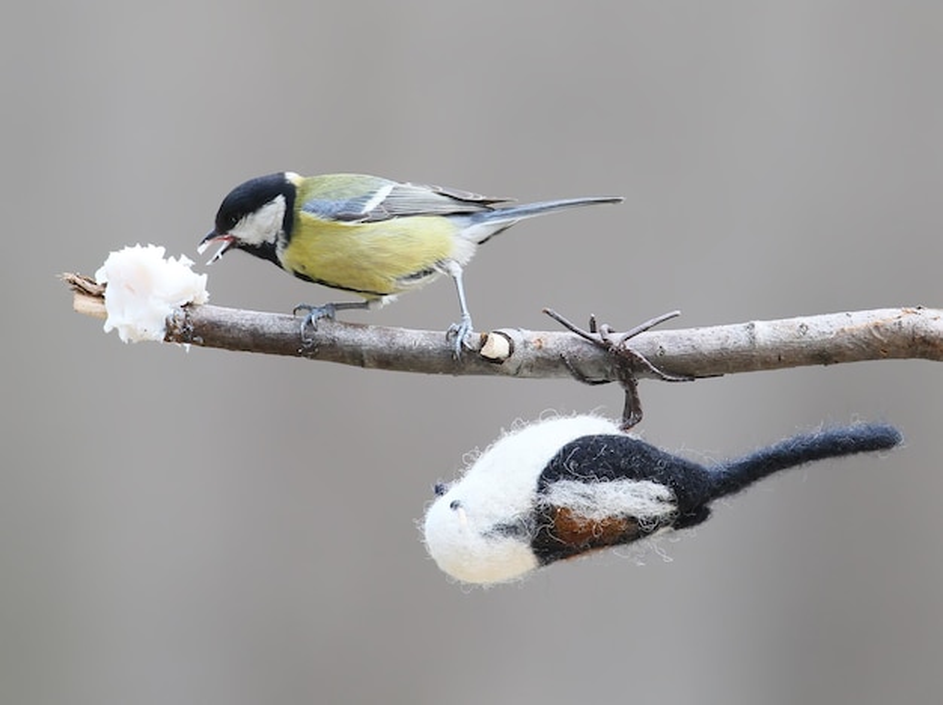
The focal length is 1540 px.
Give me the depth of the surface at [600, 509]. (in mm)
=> 417 millimetres
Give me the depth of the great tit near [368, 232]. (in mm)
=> 553 millimetres
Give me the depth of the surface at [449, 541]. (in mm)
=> 415 millimetres
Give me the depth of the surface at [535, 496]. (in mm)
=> 418 millimetres
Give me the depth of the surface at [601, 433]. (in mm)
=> 427 millimetres
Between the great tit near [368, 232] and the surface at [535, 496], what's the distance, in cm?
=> 16.8 centimetres
